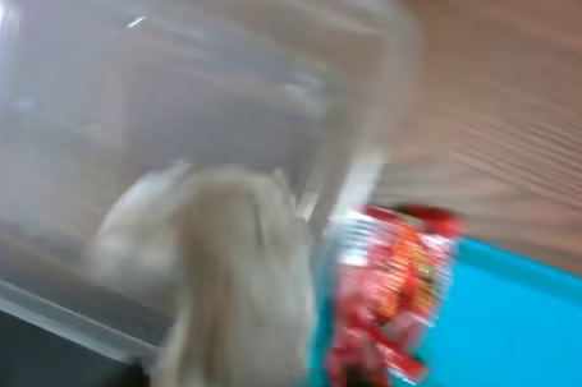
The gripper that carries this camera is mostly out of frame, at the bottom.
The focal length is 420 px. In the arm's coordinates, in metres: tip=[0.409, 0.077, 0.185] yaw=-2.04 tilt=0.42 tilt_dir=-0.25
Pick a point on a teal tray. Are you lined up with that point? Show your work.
Teal tray: at (535, 350)
Going straight down, the gripper lands at: (271, 266)
Gap right in the picture ≈ 0.174 m
Gap up in the picture ≈ -0.051 m
Picture right, in the arm's axes = (cos(yaw), sin(yaw)) = (cos(-2.04), sin(-2.04)) = (-0.452, -0.892)
Picture up, in the arm's axes = (-sin(yaw), cos(yaw)) = (0.892, -0.452)
Move = gap right × picture right + gap up × picture up = 0.174 × (-0.452, -0.892) + (-0.051) × (0.892, -0.452) = (-0.124, -0.132) m
Target = tip + move = (0.409, 0.077) + (-0.124, -0.132) = (0.285, -0.055) m
Length of the move = √((-0.124)² + (-0.132)²) = 0.181 m
Lined up (within 0.02 m)? 0.181 ≥ 0.02, so no
